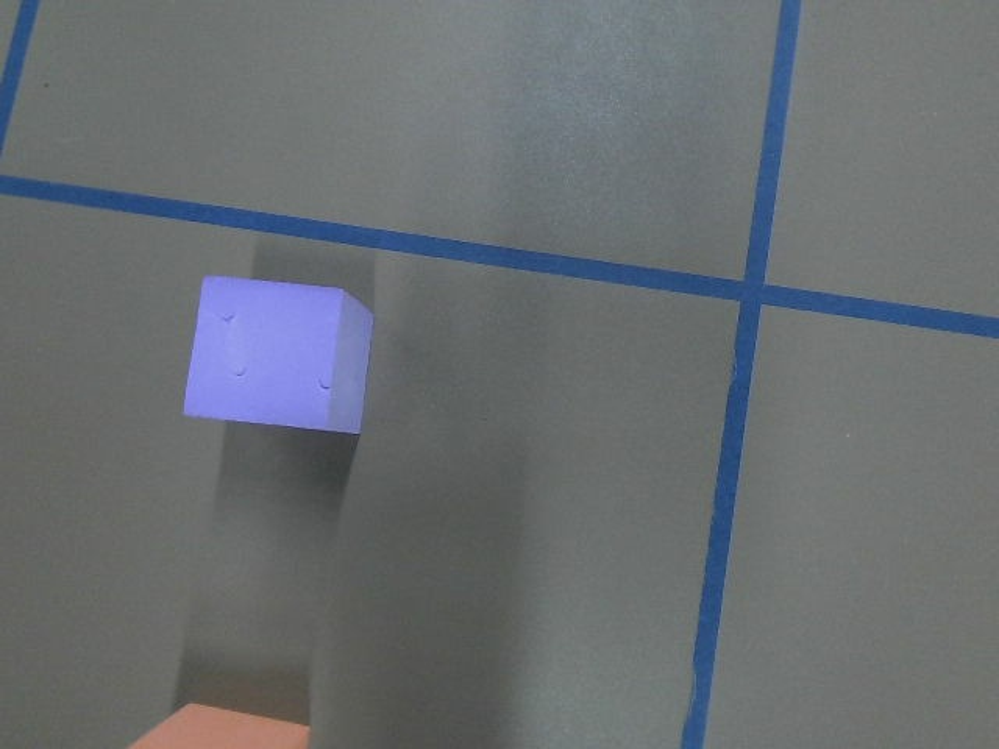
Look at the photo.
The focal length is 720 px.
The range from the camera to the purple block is thirty centimetres.
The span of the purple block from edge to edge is eight centimetres.
